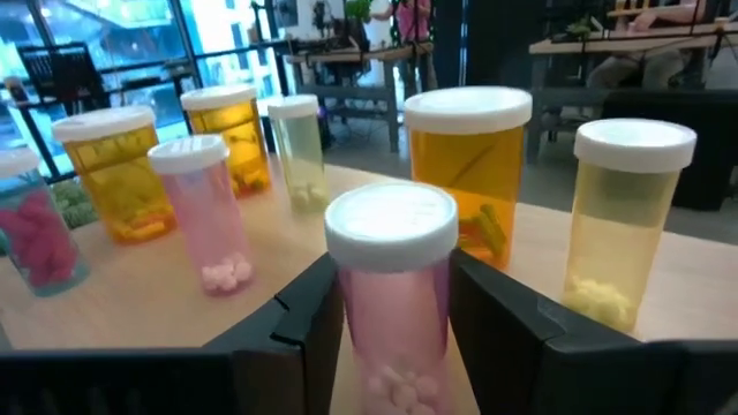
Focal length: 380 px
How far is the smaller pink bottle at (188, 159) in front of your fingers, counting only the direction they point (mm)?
29 millimeters.
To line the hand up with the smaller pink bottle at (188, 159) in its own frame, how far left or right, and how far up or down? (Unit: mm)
Left by 71 millimeters / up by 26 millimeters.
